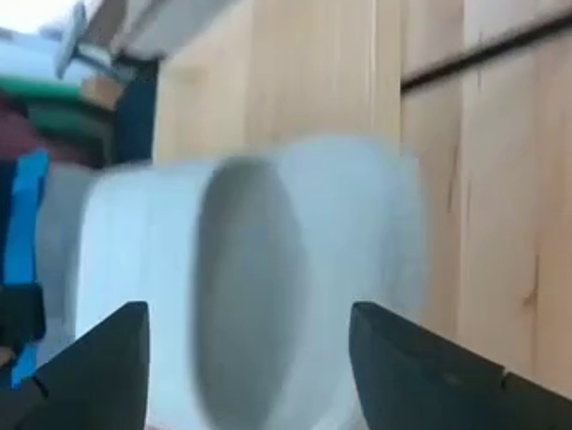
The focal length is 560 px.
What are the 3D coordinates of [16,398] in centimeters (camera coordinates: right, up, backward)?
(-3.2, -2.2, -6.2)

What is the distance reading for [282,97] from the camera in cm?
22.9

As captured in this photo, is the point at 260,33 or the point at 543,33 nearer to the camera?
the point at 260,33

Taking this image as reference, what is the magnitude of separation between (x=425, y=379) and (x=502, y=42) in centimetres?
29.2

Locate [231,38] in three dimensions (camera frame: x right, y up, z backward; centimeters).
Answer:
(-2.8, 8.6, -27.4)

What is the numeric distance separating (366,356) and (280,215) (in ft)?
0.29

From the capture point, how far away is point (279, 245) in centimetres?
18.4

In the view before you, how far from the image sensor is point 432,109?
0.36m

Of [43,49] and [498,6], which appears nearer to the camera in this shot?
[498,6]

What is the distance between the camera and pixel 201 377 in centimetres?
16.5

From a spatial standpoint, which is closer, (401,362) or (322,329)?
(401,362)

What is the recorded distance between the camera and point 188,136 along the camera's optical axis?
303mm

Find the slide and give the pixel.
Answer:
(255, 310)

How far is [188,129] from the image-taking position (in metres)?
0.30

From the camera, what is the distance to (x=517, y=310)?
11.70 inches

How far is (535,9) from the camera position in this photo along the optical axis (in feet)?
1.03

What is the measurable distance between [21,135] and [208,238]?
170.8 cm
